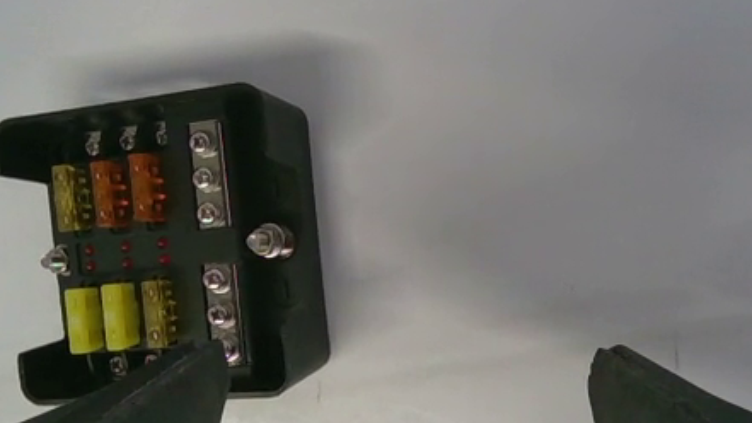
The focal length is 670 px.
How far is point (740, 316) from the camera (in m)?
0.185
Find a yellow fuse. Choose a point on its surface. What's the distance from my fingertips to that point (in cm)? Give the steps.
Where the fingertips would meet: pixel (395, 358), depth ≈ 14.9 cm
Yellow fuse: pixel (80, 299), depth ≈ 19.7 cm
Ahead = object depth - fingertip depth = 19.7 - 14.9 = 4.8 cm
Right of the fingertips ≈ -9.5 cm
Down from the fingertips ≈ -1.1 cm
Distance = √(ahead² + right² + down²) = √(4.8² + (-9.5)² + (-1.1)²) = 10.7 cm
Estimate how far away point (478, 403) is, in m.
0.204
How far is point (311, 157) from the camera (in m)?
0.209
